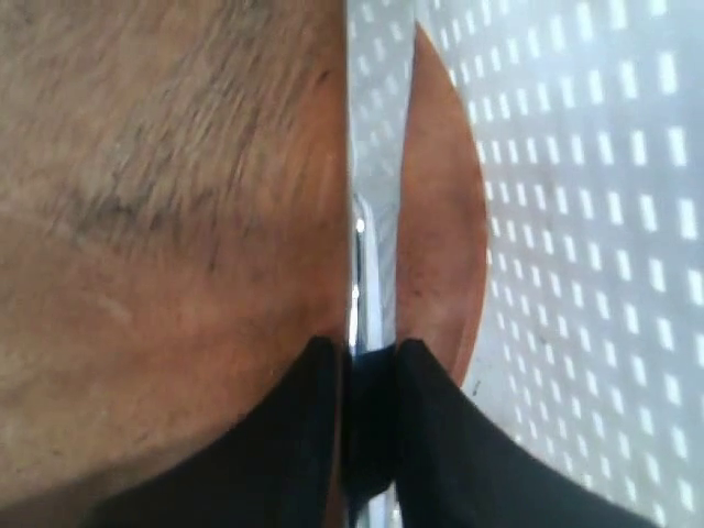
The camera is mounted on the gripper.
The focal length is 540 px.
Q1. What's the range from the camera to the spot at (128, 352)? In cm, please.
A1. about 10.2 cm

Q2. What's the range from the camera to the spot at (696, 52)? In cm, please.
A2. about 8.0 cm

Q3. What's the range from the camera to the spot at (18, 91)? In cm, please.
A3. about 9.3 cm

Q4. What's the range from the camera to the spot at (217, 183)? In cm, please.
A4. about 11.0 cm

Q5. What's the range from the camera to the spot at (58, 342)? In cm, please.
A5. about 9.6 cm

